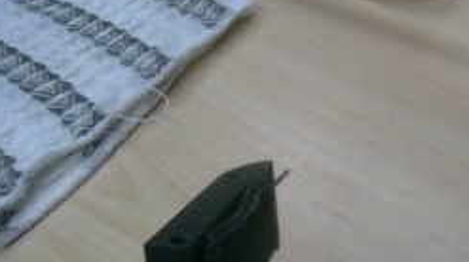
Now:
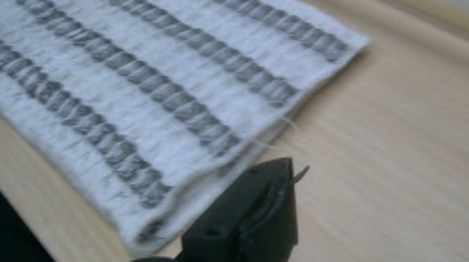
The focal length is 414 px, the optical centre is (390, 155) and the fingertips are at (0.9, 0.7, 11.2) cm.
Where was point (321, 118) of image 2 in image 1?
[200, 87]
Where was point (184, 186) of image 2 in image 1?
[37, 169]
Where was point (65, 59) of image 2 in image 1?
out of view
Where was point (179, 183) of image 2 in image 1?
[31, 166]
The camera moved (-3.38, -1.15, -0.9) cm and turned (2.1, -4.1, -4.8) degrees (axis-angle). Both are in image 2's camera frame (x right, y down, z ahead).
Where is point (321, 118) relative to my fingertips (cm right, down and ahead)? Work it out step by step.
In image 1: (200, 87)
Lens distortion: small
Corrected for the turn = (200, 87) rotated by (-2.1, 4.1, 4.8) degrees = (241, 90)
Parallax in x = 241 − 321 = -80 px
Pixels from centre = 241 − 390 = -149 px
Depth = (focal length × move right − pixels from centre × move ahead) / parallax = (414 × (-3.38) − (-149) × (-0.9)) / (-80) = (-1399.32 − 134.1) / (-80) = -1533.42 / (-80) = 19.2 cm
Right of the camera = (x − centre x) × depth / focal length = (321 − 390) × 19.2 / 414 = -3.2 cm
Down from the camera = (y − centre y) × depth / focal length = (118 − 155) × 19.2 / 414 = -1.7 cm
From the fingertips = (right, down, depth) − fingertips = (-3.2, -1.7, 19.2) − (0.9, 0.7, 11.2) = (-4.1, -2.4, 8.0) cm
Between the fingers? no
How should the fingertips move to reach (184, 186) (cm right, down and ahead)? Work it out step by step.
In image 1: (37, 169)
Lens distortion: small
Corrected for the turn = (37, 169) rotated by (-2.1, 4.1, 4.8) degrees = (85, 156)
Parallax in x = 85 − 184 = -99 px
Pixels from centre = 85 − 390 = -305 px
Depth = (focal length × move right − pixels from centre × move ahead) / parallax = (414 × (-3.38) − (-305) × (-0.9)) / (-99) = (-1399.32 − 274.5) / (-99) = -1673.82 / (-99) = 16.9 cm
Right of the camera = (x − centre x) × depth / focal length = (184 − 390) × 16.9 / 414 = -8.4 cm
Down from the camera = (y − centre y) × depth / focal length = (186 − 155) × 16.9 / 414 = 1.3 cm
From the fingertips = (right, down, depth) − fingertips = (-8.4, 1.3, 16.9) − (0.9, 0.7, 11.2) = (-9.3, 0.6, 5.7) cm
Between the fingers? no
